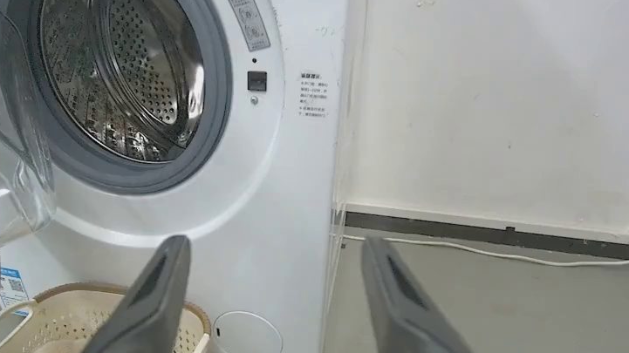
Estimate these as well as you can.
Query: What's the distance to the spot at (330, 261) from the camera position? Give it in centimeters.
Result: 59
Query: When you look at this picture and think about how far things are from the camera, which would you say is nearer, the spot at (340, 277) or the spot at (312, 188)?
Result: spot at (312, 188)
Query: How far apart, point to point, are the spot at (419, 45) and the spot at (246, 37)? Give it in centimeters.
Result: 57
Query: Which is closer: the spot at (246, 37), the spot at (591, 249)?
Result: spot at (246, 37)
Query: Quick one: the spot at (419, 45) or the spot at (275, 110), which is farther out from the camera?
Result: spot at (419, 45)
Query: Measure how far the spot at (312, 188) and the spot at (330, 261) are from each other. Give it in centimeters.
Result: 13
